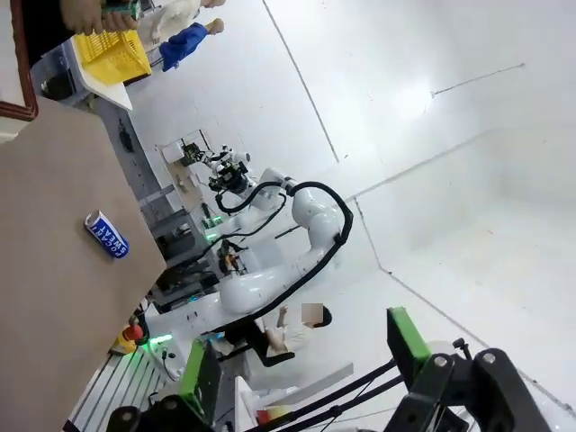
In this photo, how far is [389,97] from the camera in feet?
14.090

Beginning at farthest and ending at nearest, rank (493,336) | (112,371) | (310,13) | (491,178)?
(491,178), (310,13), (493,336), (112,371)

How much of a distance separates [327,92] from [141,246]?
3916mm

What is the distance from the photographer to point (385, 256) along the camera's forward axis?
4870 mm

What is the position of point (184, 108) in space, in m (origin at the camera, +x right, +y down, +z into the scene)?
(-1.513, -1.715, 4.074)

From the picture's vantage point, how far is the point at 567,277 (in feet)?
7.263

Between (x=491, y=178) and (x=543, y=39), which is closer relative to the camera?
(x=543, y=39)

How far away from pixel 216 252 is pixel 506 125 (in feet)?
14.120

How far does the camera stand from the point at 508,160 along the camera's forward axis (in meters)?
4.173

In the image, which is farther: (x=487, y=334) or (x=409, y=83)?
(x=409, y=83)

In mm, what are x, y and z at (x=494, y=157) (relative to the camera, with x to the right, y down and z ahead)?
(3317, -1271, 4623)

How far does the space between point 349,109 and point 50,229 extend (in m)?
4.349

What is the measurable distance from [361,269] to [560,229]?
2903 millimetres

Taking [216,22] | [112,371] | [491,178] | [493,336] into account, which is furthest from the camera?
[491,178]

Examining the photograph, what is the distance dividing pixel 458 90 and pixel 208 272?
4452mm

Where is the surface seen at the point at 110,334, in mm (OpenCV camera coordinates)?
(-386, 210, 582)

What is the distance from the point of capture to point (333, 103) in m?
4.259

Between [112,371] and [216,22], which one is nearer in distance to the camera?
[112,371]

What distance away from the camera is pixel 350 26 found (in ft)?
12.992

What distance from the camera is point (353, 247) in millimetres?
4729

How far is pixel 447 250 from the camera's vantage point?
4.151 metres

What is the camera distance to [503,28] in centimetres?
294.1

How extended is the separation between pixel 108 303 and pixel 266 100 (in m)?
4.050
